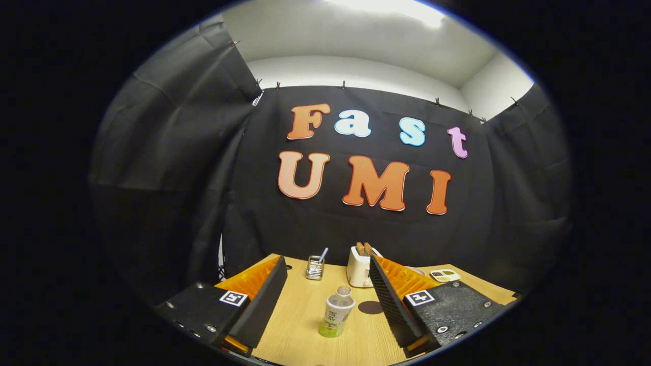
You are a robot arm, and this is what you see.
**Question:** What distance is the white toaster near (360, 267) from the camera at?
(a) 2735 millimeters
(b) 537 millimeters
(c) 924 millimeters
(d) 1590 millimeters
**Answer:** b

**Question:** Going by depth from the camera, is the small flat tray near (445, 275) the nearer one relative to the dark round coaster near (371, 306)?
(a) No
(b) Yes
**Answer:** a

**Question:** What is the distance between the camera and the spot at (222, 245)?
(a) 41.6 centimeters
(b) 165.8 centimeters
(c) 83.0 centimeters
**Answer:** c

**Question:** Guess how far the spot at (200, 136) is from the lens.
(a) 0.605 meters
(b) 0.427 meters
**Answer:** a

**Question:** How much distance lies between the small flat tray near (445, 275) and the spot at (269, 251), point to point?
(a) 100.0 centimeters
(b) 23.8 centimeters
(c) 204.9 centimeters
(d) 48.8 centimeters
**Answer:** a

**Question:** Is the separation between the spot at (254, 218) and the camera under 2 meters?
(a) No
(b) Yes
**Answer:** b

